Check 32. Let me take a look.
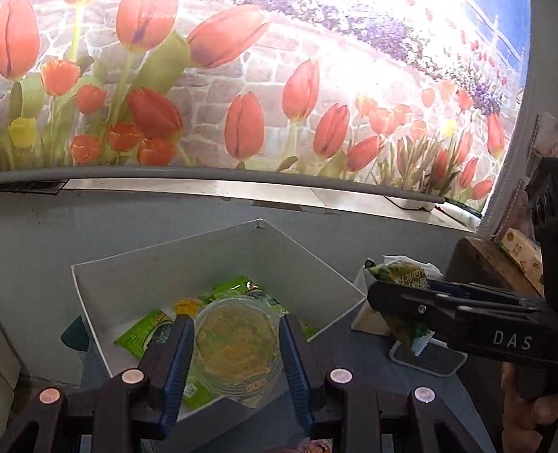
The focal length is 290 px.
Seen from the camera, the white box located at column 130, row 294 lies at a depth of 0.320 metres.
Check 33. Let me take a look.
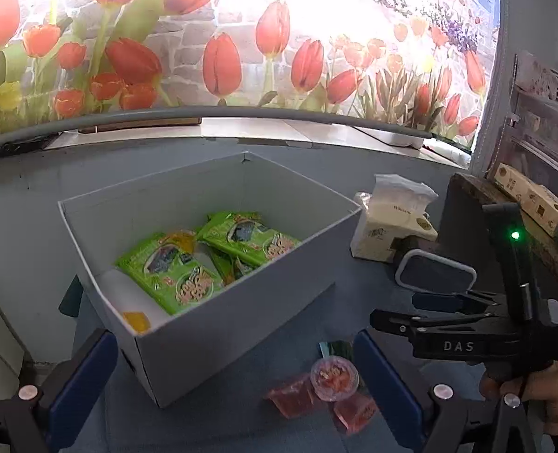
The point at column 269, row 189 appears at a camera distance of 0.429 metres.
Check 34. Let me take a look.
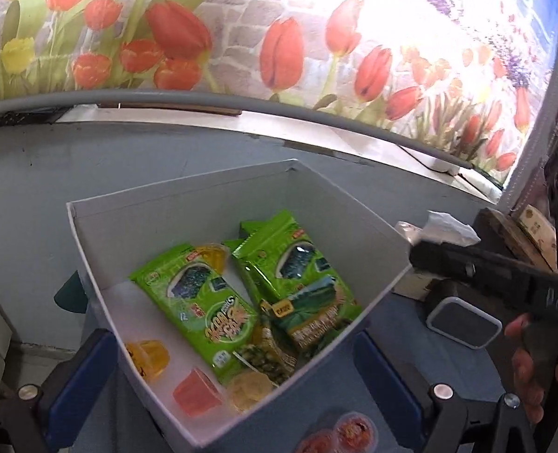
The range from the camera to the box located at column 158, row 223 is 0.271 metres.
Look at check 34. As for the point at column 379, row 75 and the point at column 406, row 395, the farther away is the point at column 379, row 75.
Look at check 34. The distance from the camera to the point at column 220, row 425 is 0.197 metres.
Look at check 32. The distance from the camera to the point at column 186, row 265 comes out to 0.372 metres.
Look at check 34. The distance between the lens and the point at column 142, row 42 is 0.250 metres.
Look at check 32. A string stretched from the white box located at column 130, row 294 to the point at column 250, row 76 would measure 0.336 metres.
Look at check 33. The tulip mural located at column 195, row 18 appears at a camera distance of 0.318 metres.
